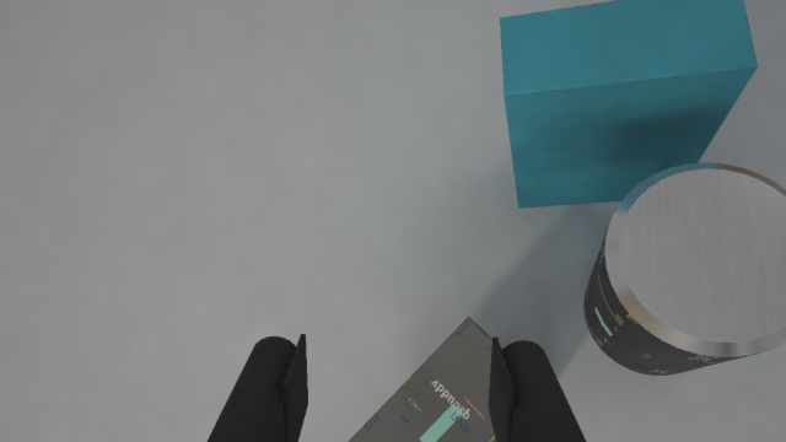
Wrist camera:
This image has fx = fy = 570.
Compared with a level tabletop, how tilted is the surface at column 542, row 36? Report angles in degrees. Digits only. 0
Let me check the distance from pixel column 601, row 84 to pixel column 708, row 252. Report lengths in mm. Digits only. 68
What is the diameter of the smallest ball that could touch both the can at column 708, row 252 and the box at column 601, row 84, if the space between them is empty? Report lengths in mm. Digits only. 28
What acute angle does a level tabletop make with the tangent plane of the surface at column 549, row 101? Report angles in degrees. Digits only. 90
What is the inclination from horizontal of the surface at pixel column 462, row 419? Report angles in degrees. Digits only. 0
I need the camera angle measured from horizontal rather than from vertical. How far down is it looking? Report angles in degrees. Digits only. 67
